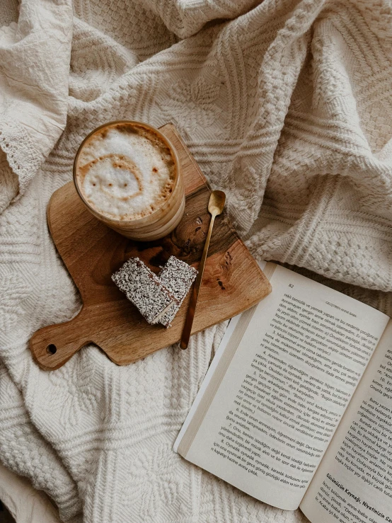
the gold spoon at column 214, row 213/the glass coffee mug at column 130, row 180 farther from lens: The gold spoon
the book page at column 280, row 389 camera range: 54.8cm
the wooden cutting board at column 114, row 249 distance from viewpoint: 55.2cm
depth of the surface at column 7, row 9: 58.4cm
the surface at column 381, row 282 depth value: 53.7cm
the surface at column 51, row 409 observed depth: 53.5cm
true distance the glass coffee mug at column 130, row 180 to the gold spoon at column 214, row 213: 10.2cm
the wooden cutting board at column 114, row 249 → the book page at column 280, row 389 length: 19.8cm
